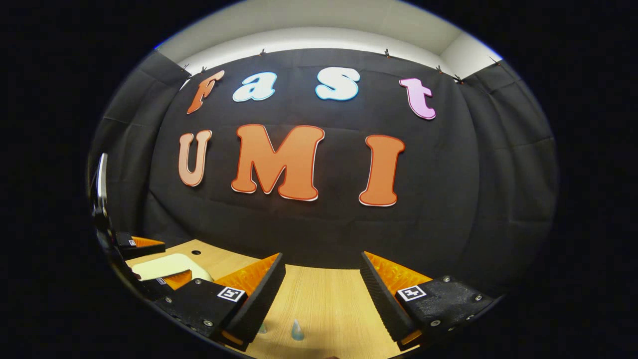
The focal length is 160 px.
Distance between the spot at pixel (x=252, y=102) and the spot at pixel (x=274, y=196) please
(Unit: m) About 0.495m apart.
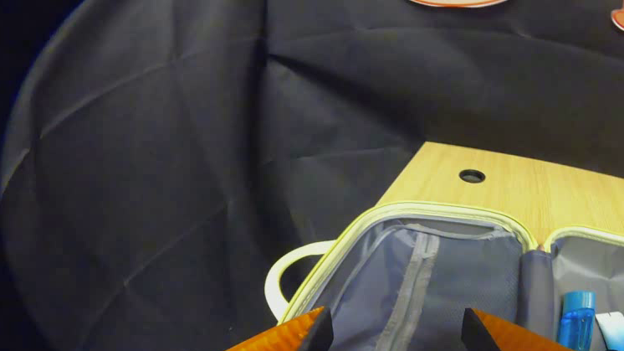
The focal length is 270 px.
Distance between the spot at pixel (x=518, y=85) and the spot at pixel (x=327, y=177) please
(Unit: m) About 0.586m apart.
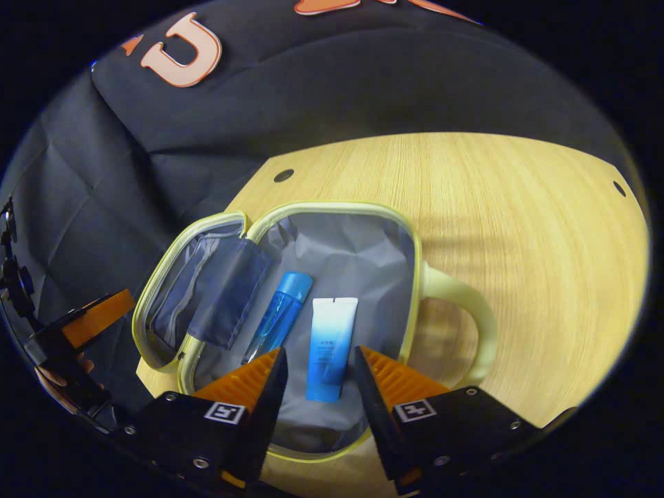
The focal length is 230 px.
Distance between the spot at pixel (x=289, y=166) and the spot at pixel (x=303, y=270) please
(Unit: m) About 0.364m apart.
